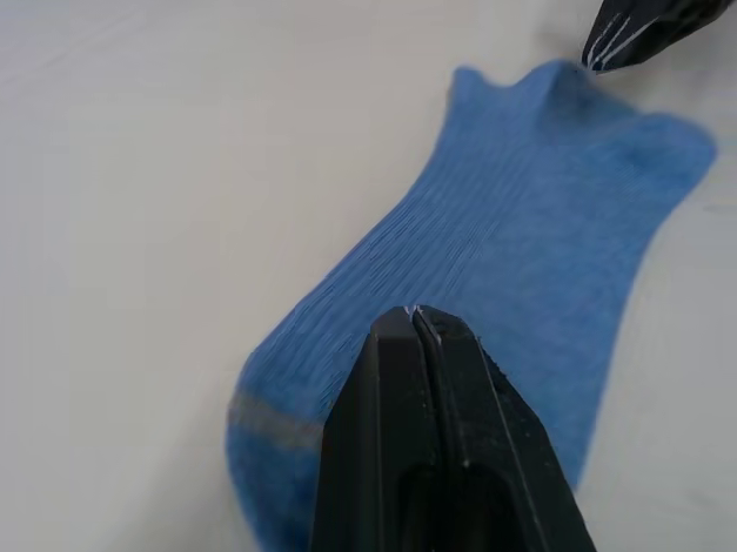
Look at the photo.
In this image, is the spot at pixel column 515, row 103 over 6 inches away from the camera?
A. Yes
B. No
A.
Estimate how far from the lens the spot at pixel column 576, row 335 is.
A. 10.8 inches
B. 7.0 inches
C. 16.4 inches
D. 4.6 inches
D.
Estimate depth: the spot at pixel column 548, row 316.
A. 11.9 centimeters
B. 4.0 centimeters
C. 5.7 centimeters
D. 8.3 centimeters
A.
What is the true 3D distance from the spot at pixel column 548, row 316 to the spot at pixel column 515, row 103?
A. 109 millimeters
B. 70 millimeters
A.
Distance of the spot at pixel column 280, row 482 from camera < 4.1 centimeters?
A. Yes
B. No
B.
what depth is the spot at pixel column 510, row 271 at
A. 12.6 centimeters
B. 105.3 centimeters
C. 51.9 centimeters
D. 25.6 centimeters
A.
